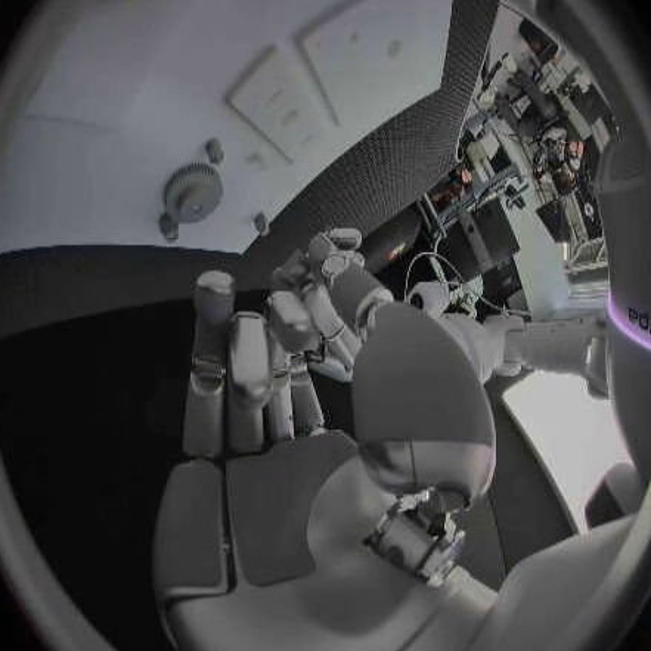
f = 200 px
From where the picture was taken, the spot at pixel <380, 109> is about 187 millimeters away.
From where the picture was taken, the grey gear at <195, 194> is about 146 millimeters away.
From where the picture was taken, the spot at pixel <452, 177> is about 1241 millimeters away.
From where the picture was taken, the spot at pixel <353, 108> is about 171 millimeters away.
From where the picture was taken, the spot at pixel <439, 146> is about 325 millimeters away.
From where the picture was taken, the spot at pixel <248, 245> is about 323 millimeters away.
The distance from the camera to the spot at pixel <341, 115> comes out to 174 millimeters.
